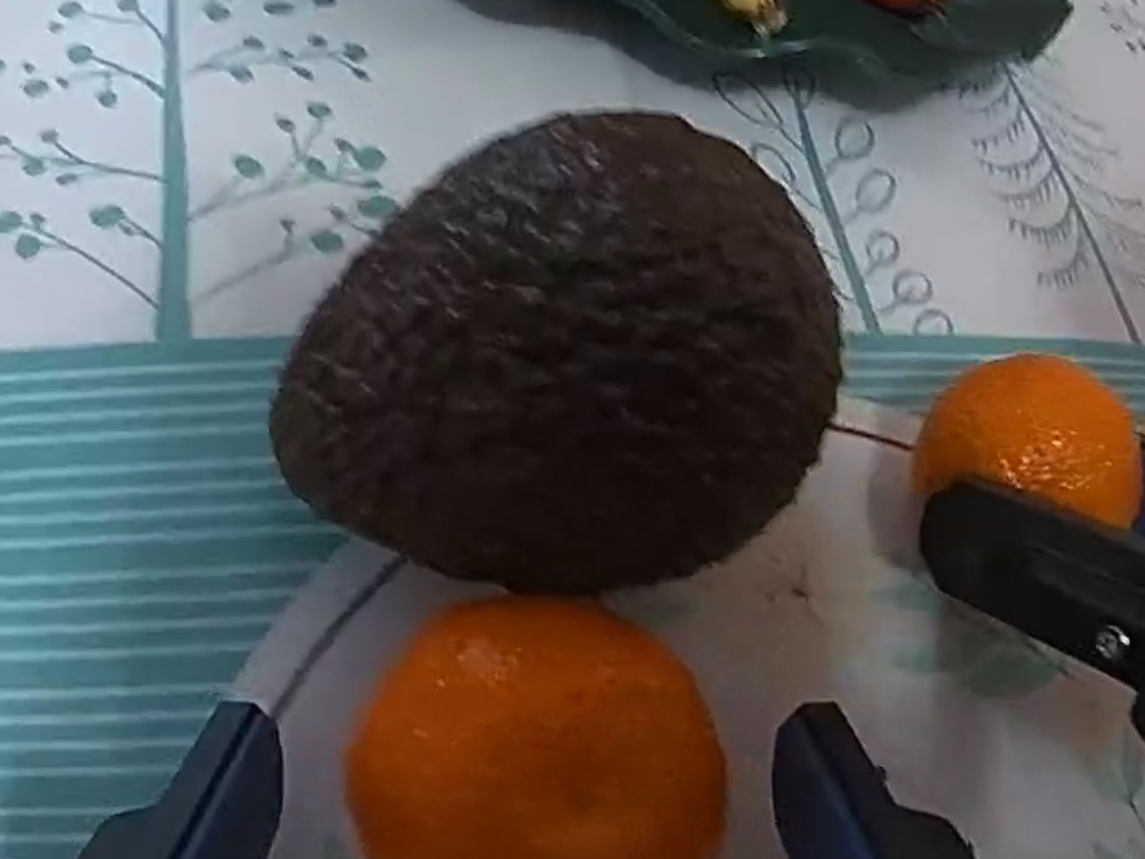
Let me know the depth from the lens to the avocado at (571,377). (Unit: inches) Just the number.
4.0
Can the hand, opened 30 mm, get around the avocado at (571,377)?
No.
